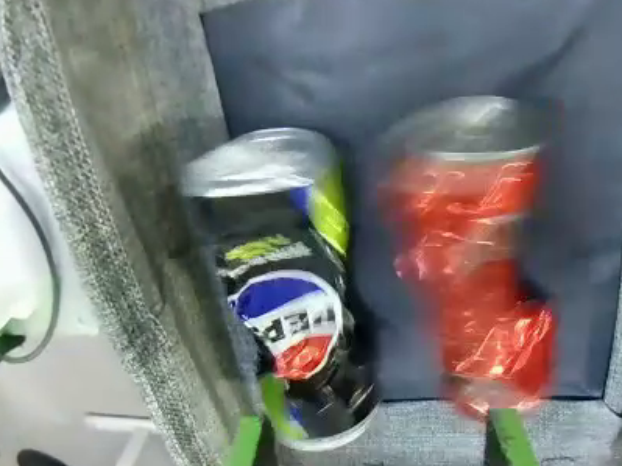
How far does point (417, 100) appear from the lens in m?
0.20

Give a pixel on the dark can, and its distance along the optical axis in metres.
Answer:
(279, 284), 0.189 metres

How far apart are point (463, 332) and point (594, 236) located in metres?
0.07

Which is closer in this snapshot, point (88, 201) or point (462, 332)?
point (88, 201)

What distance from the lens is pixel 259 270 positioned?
0.19 meters

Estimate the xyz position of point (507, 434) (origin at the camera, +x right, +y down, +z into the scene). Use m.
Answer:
(0.048, 0.049, 0.126)

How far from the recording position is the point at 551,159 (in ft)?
0.66

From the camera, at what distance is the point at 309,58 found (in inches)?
7.99

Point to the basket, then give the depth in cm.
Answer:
[102,173], 18.0 cm

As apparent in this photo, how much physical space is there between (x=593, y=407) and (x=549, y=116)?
148 millimetres

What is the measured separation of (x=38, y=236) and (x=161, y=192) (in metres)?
0.25

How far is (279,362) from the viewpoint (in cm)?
19.6

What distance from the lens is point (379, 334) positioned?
260mm

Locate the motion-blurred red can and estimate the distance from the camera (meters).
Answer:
[474, 276], 0.196 meters

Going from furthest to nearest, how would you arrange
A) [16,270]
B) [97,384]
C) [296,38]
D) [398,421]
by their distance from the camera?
[97,384] > [16,270] > [398,421] > [296,38]

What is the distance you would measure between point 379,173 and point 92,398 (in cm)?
141.7

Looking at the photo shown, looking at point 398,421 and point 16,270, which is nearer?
point 398,421

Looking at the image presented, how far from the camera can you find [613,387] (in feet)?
0.79

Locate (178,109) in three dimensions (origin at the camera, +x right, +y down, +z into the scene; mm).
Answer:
(-52, -49, 216)

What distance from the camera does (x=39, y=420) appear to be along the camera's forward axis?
151.3 cm
